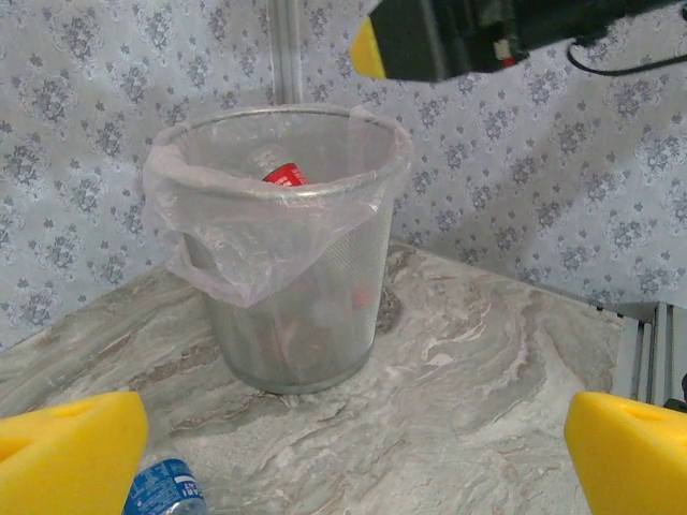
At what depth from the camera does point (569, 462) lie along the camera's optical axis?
1.444 ft

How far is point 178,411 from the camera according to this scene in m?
0.488

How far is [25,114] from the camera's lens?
0.503 metres

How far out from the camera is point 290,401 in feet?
1.643

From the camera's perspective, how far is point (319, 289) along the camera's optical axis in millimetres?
426

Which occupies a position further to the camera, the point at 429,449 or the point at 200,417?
the point at 200,417

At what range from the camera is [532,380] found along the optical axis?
0.532 meters

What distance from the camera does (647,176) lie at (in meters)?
0.597

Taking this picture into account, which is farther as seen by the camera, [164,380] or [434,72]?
[164,380]

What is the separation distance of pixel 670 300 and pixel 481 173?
1.171 ft

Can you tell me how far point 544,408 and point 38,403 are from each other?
1.972 ft

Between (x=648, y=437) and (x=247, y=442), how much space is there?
453 mm

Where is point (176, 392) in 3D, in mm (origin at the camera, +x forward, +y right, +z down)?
(510, -210, 163)

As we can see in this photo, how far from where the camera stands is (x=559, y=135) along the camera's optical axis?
0.636 meters

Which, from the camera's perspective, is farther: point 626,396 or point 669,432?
point 626,396

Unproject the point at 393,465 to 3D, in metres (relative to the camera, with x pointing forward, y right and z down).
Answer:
(0.437, 0.047, 0.216)

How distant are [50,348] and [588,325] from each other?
76.1 centimetres
